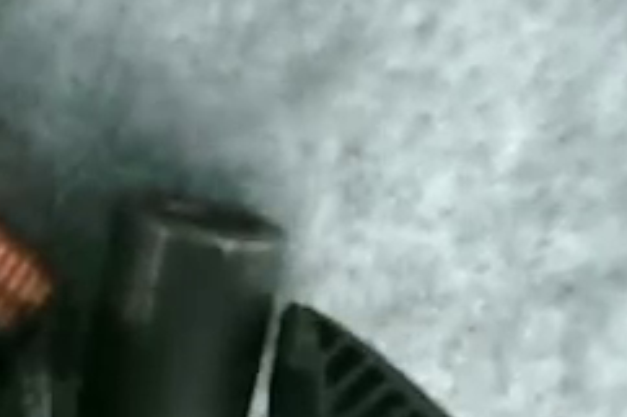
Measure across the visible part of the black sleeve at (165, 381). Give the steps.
Physical size ≈ 1.6 cm
Endpoints: (84, 363), (249, 400)
Apparent size = √((249 − 84)² + (400 − 363)²) = 169 px
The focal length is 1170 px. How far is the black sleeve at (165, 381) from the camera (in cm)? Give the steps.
Distance from the camera = focal length × physical size ÷ apparent size = 1170 × 1.6 ÷ 169 = 11.1 cm
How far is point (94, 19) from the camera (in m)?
0.118
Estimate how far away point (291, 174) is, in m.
0.120
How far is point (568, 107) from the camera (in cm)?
11.9
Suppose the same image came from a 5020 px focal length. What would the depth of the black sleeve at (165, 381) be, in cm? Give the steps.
Distance from the camera = focal length × physical size ÷ apparent size = 5020 × 1.6 ÷ 169 = 47.5 cm
